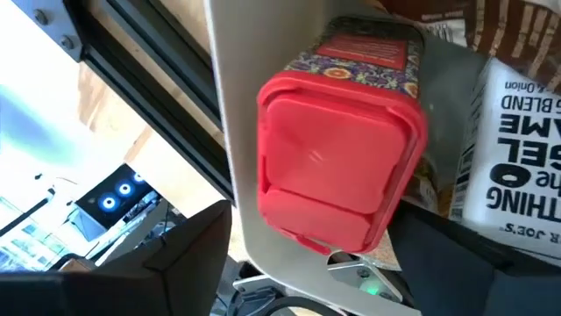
Q1. Tracing a straight line with your finger from the white-labelled seasoning jar seen at (518,158) toward the red flip lid seen at (337,162), do you move left or right?
A1. left

Q2. On which side of the white-labelled seasoning jar seen at (518,158), left or right as the camera sees it, should a brace go so it doesn't tip when the gripper pushes it sideways?
A2. right

